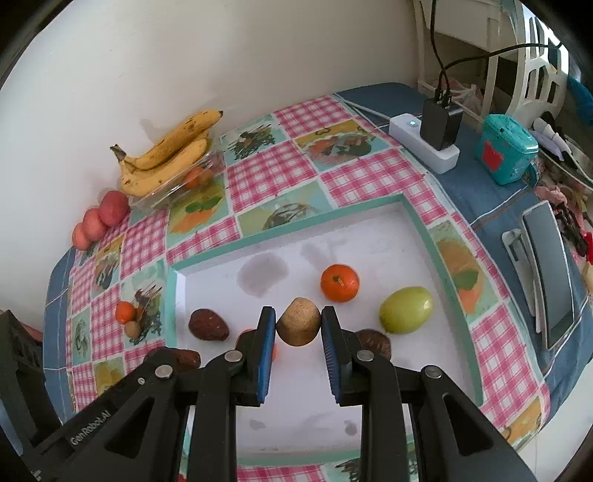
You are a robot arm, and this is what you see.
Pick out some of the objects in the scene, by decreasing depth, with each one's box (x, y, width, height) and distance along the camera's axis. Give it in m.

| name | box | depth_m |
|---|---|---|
| red apple | [99, 190, 31, 37] | 0.367 |
| clear plastic container | [130, 137, 95, 75] | 0.318 |
| yellow banana | [125, 110, 98, 60] | 0.303 |
| yellow banana | [111, 138, 97, 59] | 0.301 |
| white power strip | [389, 113, 71, 61] | 0.274 |
| dark brown fruit | [188, 308, 41, 33] | 0.214 |
| black power adapter | [420, 99, 43, 52] | 0.208 |
| white tray | [165, 196, 317, 269] | 0.176 |
| green mango | [379, 287, 54, 47] | 0.167 |
| dark brown fruit | [356, 329, 35, 31] | 0.166 |

